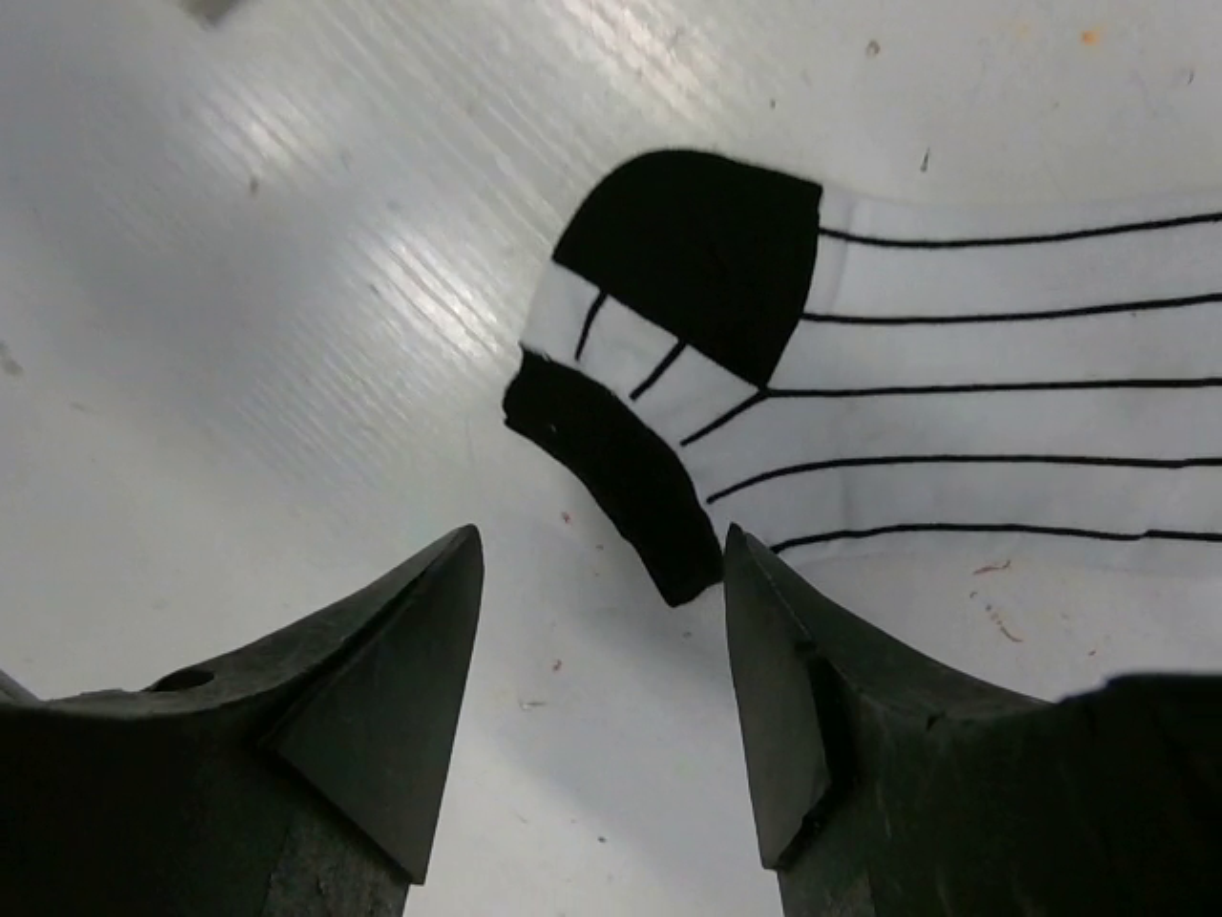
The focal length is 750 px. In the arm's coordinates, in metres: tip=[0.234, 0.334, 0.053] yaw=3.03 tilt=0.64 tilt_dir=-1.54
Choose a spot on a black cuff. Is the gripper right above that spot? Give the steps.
Black cuff: pixel (558, 405)
Where the gripper would land: (623, 490)
Offset right in the image ≈ -0.015 m
Offset up in the image ≈ 0.021 m
Image right, in the arm's axes = (cos(yaw), sin(yaw)) = (cos(3.03), sin(3.03)) = (-0.994, 0.111)
Image up, in the arm's axes = (-sin(yaw), cos(yaw)) = (-0.111, -0.994)
Move = offset right * image right + offset up * image up = -0.015 * (-0.994, 0.111) + 0.021 * (-0.111, -0.994) = (0.013, -0.023) m
Target = tip + move = (0.234, 0.334) + (0.013, -0.023) = (0.247, 0.311) m
Length of the move = sqrt(0.013^2 + (-0.023)^2) = 0.026 m
Lined up (within 0.02 m)? 0.026 >= 0.02, so no
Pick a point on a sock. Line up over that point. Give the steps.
Sock: pixel (833, 371)
Where the gripper would land: (623, 490)
Offset right in the image ≈ 0.049 m
Offset up in the image ≈ 0.031 m
Image right, in the arm's axes = (cos(yaw), sin(yaw)) = (cos(3.03), sin(3.03)) = (-0.994, 0.111)
Image up, in the arm's axes = (-sin(yaw), cos(yaw)) = (-0.111, -0.994)
Move = offset right * image right + offset up * image up = 0.049 * (-0.994, 0.111) + 0.031 * (-0.111, -0.994) = (-0.052, -0.025) m
Target = tip + move = (0.234, 0.334) + (-0.052, -0.025) = (0.182, 0.309) m
Length of the move = sqrt((-0.052)^2 + (-0.025)^2) = 0.058 m
Lined up before the move (within 0.02 m)? 0.058 >= 0.02, so no
